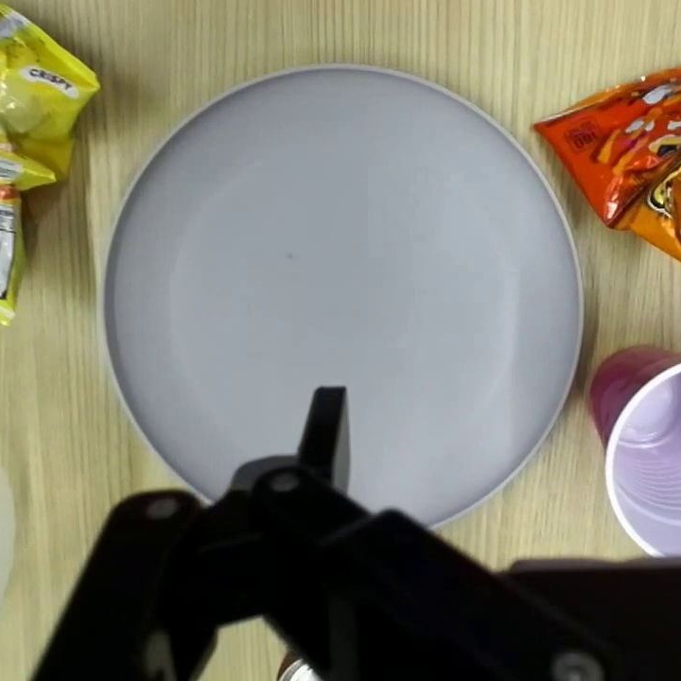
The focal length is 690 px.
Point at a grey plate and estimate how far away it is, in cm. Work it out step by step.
Position in the image: (341, 253)
Edges: (107, 261), (580, 317)
Size in the image = sqrt((580 - 107)^2 + (317 - 261)^2) = 476 px
True size: about 26.3 cm
Distance = focal length * true size / size in the image = 690 * 26.3 / 476 = 38.1 cm
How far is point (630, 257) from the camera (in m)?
0.383
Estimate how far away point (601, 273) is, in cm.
38.5
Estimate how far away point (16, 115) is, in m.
0.343
